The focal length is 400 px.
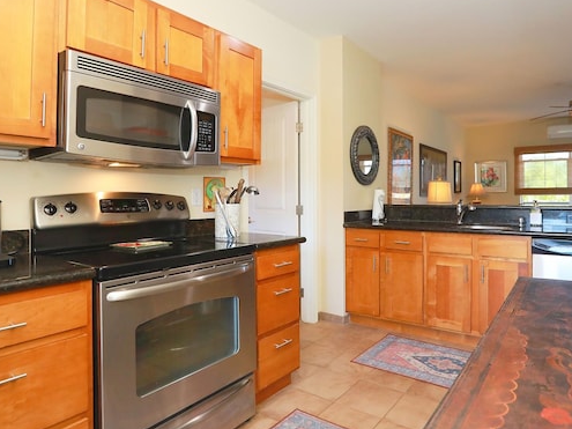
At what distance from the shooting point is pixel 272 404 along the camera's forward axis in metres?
2.25

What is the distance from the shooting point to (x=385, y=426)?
2.03 meters

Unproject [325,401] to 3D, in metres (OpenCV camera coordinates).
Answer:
(0.22, 1.03, 2.27)

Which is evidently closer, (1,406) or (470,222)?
(1,406)

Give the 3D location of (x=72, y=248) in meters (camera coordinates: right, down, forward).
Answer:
(-0.98, 0.15, 1.90)

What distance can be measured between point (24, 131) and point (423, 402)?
231 cm

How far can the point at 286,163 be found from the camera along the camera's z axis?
12.2ft

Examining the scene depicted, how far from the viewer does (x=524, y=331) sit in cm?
88

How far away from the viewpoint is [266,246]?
217 centimetres

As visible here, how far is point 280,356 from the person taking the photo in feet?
7.55

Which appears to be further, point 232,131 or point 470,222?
point 470,222

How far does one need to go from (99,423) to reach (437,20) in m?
3.37

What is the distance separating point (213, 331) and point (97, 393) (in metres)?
0.53

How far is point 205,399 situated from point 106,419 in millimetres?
464

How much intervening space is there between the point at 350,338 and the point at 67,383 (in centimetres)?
227

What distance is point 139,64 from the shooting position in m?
1.85

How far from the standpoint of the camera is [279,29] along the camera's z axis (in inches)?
124

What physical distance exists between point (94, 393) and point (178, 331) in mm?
365

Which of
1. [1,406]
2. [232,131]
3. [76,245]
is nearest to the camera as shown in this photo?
[1,406]

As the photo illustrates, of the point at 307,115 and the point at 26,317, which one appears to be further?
the point at 307,115

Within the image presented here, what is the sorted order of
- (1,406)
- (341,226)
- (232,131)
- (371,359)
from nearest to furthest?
(1,406) → (232,131) → (371,359) → (341,226)

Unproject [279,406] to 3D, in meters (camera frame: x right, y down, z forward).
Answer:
(-0.03, 1.03, 2.22)

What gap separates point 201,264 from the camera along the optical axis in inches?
70.3
